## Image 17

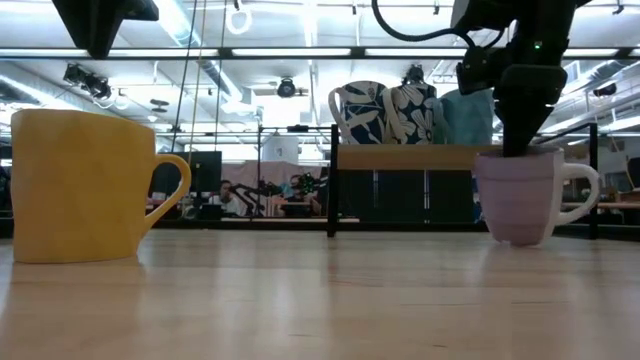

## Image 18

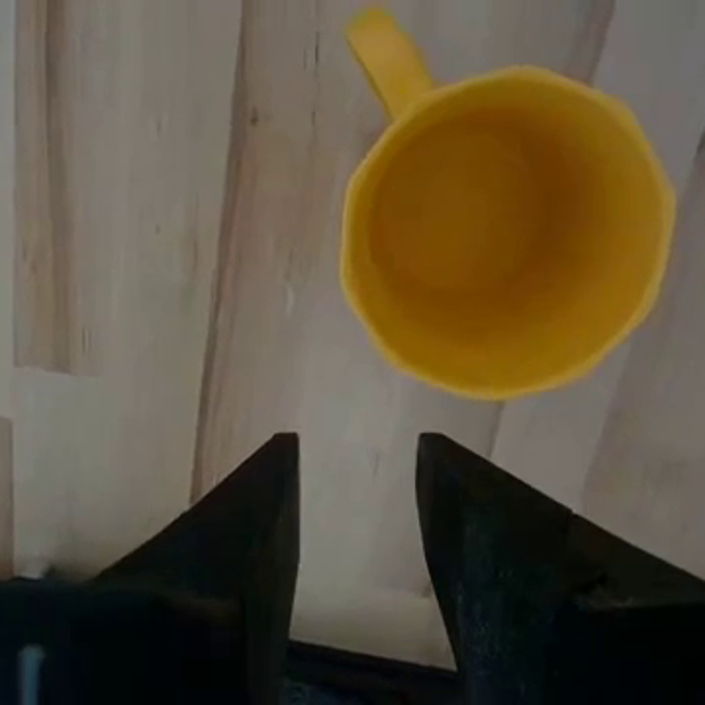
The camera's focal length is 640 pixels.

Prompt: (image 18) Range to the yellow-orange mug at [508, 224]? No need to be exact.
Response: 10 inches

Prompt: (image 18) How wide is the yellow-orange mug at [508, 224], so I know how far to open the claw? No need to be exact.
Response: 4 inches

